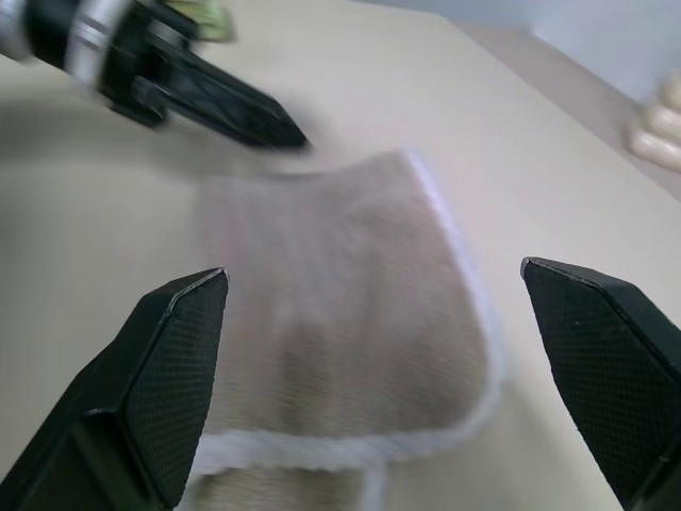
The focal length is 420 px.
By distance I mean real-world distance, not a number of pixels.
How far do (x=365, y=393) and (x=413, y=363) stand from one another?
2.7 cm

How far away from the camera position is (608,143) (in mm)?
452

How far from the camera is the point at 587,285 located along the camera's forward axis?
0.254ft

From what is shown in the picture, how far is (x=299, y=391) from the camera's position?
0.541 feet

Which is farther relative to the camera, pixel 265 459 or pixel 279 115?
pixel 279 115

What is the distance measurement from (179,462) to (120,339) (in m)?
0.023

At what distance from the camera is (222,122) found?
8.69 inches

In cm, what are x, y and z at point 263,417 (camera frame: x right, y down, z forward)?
(-2.7, 6.0, 15.5)

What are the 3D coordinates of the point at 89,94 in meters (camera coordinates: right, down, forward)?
(-0.121, -0.079, 0.205)

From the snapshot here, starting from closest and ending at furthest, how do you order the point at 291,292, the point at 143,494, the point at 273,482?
the point at 143,494, the point at 273,482, the point at 291,292

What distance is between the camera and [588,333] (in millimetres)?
77

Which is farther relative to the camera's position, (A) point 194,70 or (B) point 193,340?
(A) point 194,70

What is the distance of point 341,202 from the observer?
25.8cm

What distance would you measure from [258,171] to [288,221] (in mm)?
49

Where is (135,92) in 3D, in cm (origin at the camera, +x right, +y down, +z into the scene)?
(-10.0, -8.2, 20.8)

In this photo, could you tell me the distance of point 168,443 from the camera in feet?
0.220

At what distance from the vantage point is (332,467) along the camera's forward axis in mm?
149

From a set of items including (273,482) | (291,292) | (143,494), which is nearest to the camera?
(143,494)

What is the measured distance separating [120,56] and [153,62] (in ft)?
0.048

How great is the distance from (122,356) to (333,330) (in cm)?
13.1

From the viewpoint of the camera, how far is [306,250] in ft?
0.738

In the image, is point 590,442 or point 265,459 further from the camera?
point 265,459

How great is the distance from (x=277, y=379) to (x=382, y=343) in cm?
5.0
